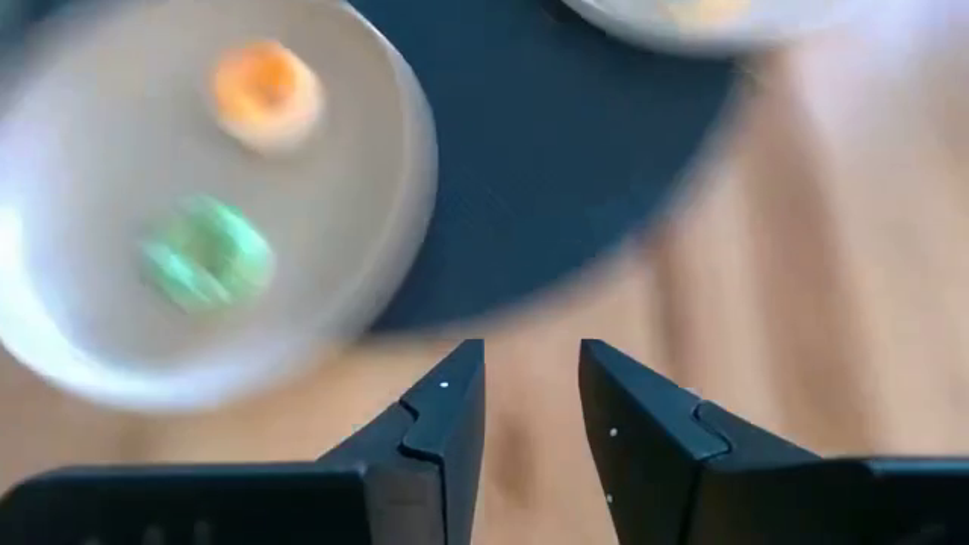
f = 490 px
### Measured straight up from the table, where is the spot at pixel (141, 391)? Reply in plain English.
Measured up from the table, the spot at pixel (141, 391) is at 3.2 centimetres.

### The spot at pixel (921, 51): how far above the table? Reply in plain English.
Relative to the table, the height of the spot at pixel (921, 51) is 0.0 centimetres.

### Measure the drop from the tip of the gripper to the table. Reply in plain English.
The tool tip's height over the table is 9.9 centimetres.

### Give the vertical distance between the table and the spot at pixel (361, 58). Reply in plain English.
Measured up from the table, the spot at pixel (361, 58) is at 2.8 centimetres.

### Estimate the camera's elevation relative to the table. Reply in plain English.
The lens's height over the table is 20.9 centimetres.

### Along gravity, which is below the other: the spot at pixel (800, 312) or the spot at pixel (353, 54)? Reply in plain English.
Of the spot at pixel (800, 312) and the spot at pixel (353, 54), the spot at pixel (800, 312) is lower.

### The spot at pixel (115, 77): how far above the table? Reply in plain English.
The spot at pixel (115, 77) is 2.4 centimetres above the table.

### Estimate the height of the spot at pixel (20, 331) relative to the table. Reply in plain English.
Measured up from the table, the spot at pixel (20, 331) is at 2.9 centimetres.

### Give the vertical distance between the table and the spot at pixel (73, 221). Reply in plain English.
The spot at pixel (73, 221) is 1.7 centimetres above the table.

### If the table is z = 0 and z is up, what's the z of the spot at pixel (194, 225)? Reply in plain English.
Relative to the table, the height of the spot at pixel (194, 225) is 2.7 centimetres.

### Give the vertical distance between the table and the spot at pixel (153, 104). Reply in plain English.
Measured up from the table, the spot at pixel (153, 104) is at 1.5 centimetres.

